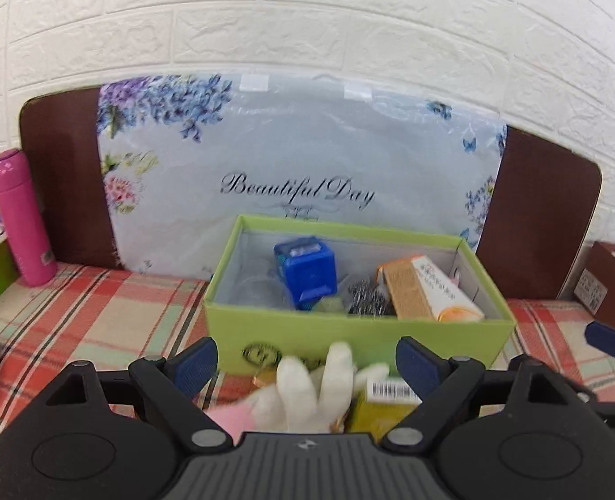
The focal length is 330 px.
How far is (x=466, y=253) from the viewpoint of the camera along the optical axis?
366 millimetres

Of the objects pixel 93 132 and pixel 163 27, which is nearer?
pixel 163 27

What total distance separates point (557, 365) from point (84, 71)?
701 mm

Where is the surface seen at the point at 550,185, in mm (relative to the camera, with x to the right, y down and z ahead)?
(325, -89, 352)

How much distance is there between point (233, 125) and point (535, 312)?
470 mm

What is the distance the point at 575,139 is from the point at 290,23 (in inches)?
16.11

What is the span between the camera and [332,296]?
13.84 inches

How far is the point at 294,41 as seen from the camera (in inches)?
11.95

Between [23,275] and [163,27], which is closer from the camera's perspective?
[163,27]

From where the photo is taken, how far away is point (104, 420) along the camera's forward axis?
5.5cm

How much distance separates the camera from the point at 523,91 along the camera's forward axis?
0.315m

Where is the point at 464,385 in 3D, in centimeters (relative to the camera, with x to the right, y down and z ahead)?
(4.4, 3.7, 7.9)

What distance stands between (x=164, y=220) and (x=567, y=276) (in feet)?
1.990

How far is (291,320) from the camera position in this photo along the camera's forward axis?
0.249 m

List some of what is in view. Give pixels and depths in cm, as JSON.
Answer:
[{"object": "barcoded carton", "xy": [388, 397], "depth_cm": 21.5}, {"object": "green box", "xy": [355, 328], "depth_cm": 25.1}, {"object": "board", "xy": [64, 172], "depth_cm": 34.6}]

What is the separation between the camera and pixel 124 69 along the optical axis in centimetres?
30.8

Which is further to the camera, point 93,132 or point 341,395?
point 93,132

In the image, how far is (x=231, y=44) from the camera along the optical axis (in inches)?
11.93
